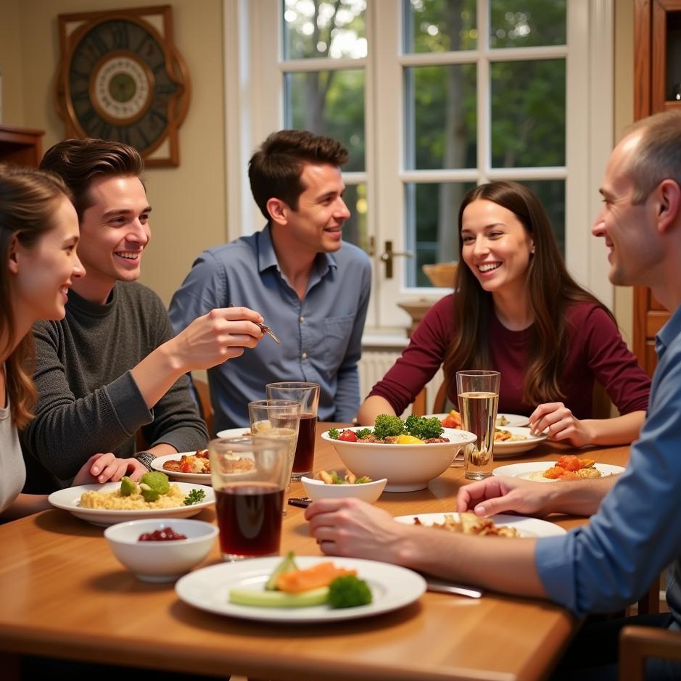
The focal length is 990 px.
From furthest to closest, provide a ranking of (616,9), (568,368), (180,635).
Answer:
(616,9) → (568,368) → (180,635)

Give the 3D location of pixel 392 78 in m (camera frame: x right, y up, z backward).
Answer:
(0.22, 1.10, -4.18)

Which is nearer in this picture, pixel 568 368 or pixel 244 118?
pixel 568 368

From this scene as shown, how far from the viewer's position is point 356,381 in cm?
320

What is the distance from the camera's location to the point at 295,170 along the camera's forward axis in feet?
10.1

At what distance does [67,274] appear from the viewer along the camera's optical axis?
1612 millimetres

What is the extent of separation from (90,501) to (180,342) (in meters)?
0.38

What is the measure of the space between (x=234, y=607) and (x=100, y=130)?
12.2 ft

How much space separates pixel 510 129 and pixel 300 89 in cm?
96

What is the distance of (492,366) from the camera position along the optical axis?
2.59 metres

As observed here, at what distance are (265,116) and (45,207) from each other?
290 cm

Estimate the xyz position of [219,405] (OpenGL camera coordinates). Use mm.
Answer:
(-364, -194, -2987)

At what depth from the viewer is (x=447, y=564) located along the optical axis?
120cm

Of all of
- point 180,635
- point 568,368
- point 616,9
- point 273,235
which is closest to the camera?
point 180,635

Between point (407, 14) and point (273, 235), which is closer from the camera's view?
point (273, 235)

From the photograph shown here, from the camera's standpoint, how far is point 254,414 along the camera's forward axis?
1635mm

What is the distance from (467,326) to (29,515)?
1333 millimetres

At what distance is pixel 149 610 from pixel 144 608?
1 centimetres

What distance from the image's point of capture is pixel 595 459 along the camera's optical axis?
6.55 feet

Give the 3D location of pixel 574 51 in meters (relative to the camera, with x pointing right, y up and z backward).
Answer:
(0.92, 1.13, -3.89)

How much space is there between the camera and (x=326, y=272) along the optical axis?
3.09 meters

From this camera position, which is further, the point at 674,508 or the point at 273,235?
the point at 273,235

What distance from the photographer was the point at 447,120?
4.16 metres
